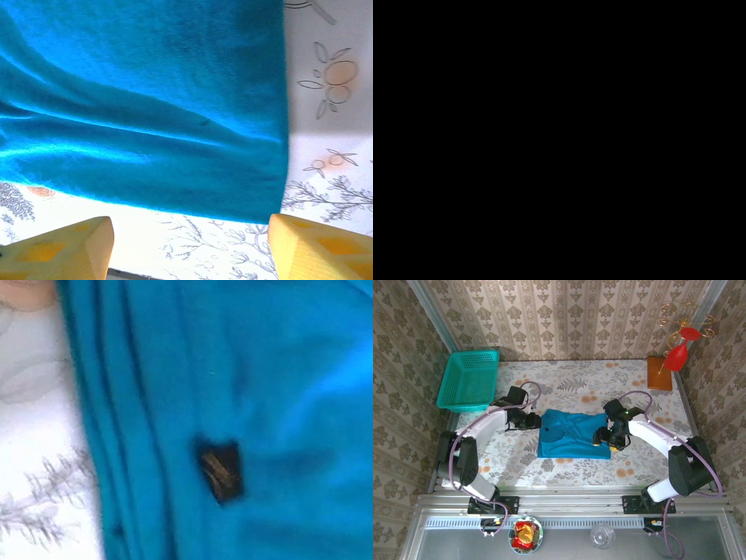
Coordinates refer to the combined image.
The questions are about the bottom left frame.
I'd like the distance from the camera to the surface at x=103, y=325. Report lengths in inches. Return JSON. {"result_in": 5.8}
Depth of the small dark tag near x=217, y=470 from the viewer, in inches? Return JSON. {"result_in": 6.1}
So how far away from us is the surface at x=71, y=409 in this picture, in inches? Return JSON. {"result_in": 6.0}
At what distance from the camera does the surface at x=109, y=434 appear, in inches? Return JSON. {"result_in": 6.0}
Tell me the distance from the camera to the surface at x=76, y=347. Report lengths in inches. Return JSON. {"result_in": 5.9}
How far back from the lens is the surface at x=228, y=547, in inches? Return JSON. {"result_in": 6.3}
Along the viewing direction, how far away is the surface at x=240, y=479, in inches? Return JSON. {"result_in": 6.3}
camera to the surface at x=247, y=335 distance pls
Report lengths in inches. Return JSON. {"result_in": 6.2}
